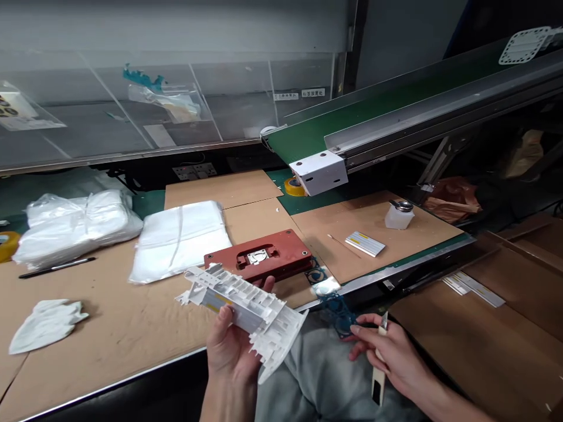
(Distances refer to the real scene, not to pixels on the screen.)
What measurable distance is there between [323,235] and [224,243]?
0.881 feet

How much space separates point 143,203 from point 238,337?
717 mm

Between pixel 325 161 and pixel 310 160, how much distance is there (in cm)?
4.0

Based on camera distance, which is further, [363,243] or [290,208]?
[290,208]

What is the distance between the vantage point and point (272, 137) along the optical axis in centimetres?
65.3

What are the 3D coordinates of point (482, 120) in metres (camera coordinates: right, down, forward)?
(0.502, -0.303, 0.404)

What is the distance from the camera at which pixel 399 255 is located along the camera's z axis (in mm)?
425

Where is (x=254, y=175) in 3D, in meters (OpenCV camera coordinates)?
(-0.112, -0.206, 0.841)

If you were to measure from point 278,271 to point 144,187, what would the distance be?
110.7cm

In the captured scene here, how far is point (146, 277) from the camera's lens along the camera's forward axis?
0.46 meters

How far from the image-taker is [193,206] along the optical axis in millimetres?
669

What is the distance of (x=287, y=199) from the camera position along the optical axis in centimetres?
68.0

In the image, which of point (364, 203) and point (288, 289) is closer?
point (288, 289)

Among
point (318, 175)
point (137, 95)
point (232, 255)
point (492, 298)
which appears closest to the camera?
point (318, 175)

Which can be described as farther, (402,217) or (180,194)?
(180,194)

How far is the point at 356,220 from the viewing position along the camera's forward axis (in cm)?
54.6

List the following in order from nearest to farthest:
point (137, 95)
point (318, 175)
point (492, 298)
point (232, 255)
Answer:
point (318, 175) → point (232, 255) → point (137, 95) → point (492, 298)

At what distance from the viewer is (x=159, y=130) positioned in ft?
2.11

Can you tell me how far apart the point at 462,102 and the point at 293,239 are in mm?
568

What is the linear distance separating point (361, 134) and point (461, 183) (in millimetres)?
847

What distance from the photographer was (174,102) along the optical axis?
57.2 cm

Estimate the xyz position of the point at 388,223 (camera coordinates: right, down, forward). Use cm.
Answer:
(30.3, 4.7, 49.7)

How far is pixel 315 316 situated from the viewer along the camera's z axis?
0.40m
